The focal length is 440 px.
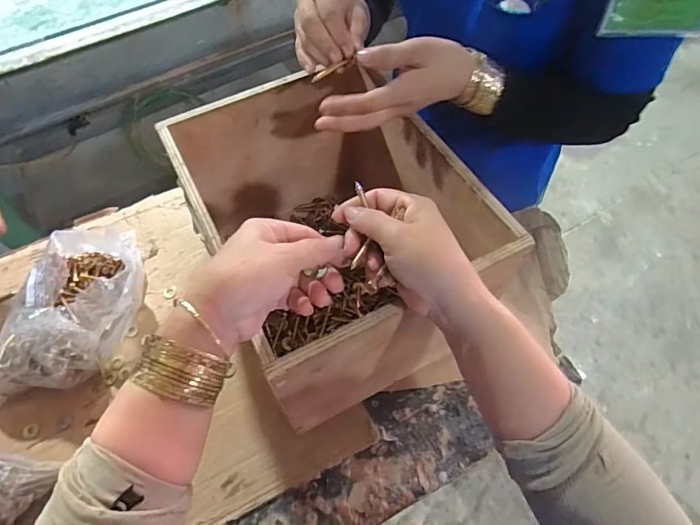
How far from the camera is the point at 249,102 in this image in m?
0.513

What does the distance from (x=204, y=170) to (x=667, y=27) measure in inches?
20.04

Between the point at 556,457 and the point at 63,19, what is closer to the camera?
the point at 556,457

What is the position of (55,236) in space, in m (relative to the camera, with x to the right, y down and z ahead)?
(-0.430, -0.038, 0.620)

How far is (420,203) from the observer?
0.335m

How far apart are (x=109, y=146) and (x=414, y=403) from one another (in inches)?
75.28

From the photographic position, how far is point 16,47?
1199 millimetres

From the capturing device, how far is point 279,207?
0.677 meters

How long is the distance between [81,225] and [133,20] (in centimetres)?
87.8

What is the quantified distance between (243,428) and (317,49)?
0.441 metres

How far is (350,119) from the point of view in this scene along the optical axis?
0.435 metres

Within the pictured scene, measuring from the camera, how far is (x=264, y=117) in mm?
540

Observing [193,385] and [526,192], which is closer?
[193,385]

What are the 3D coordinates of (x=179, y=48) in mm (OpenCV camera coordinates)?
(-557, -693, 1399)

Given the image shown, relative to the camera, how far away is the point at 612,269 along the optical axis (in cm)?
162.7

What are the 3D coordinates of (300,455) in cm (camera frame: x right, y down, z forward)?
(-6.0, 23.0, 52.1)

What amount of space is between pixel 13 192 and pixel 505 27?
1.765m

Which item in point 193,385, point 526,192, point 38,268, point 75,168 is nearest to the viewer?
point 193,385

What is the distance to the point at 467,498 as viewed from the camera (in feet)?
3.864

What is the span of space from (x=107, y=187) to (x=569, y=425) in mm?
2168

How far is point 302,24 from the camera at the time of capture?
17.09 inches

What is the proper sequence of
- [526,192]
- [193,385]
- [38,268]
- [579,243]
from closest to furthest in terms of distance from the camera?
[193,385], [38,268], [526,192], [579,243]

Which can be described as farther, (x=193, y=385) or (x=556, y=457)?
(x=556, y=457)
